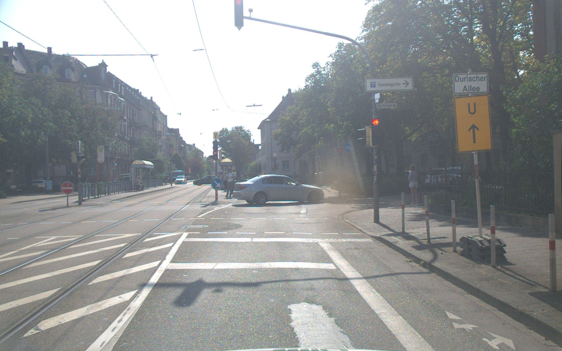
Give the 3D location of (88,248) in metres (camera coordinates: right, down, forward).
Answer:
(-4.17, 1.54, 10.01)

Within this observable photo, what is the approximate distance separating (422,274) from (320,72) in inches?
1136

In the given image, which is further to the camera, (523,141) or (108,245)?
(523,141)

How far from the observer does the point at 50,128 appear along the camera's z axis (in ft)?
145

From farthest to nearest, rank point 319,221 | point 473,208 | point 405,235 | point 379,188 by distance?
1. point 379,188
2. point 319,221
3. point 473,208
4. point 405,235

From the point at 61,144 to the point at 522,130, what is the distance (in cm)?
4664

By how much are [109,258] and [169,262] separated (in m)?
1.29

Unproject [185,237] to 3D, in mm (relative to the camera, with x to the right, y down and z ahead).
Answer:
(-2457, 1522, 11626)

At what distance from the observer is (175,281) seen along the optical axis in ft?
22.6

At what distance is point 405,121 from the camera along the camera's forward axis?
3536cm

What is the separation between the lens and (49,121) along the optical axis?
43.6 meters

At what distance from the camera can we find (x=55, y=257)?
9.07m

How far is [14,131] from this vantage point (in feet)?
128

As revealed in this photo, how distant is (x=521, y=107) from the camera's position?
11027mm

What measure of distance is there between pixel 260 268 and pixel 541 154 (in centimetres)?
707

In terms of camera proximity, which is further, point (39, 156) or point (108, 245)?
point (39, 156)

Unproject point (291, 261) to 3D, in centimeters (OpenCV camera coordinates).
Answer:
(11, 151, 842)

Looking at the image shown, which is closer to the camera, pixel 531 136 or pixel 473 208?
pixel 531 136

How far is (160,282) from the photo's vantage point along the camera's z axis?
6.84m

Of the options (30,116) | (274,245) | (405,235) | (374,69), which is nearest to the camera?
(274,245)

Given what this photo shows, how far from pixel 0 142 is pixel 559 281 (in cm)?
3775

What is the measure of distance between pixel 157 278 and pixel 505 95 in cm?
890

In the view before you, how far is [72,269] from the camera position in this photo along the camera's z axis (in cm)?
787
